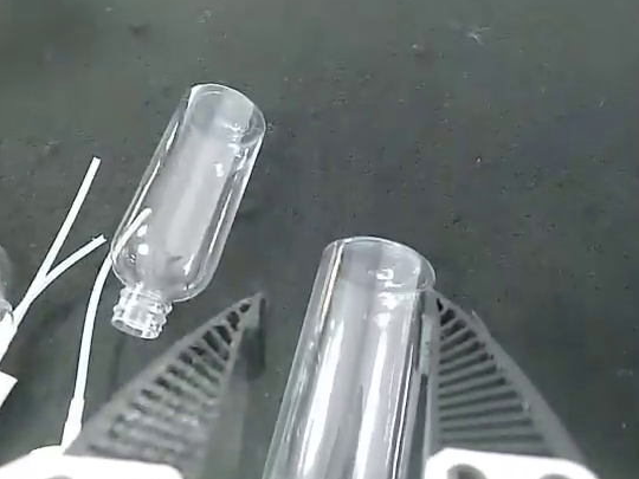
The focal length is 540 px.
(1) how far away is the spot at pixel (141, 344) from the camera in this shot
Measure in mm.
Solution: Roughly 209 millimeters.
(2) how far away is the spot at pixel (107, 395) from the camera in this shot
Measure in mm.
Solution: Roughly 202 millimeters.
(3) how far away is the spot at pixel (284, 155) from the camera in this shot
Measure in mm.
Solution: Roughly 247 millimeters.
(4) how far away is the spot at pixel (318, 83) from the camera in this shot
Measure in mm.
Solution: Roughly 268 millimeters.
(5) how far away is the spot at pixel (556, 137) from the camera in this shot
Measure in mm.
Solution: Roughly 231 millimeters.
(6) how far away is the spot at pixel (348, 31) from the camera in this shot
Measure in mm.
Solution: Roughly 285 millimeters.
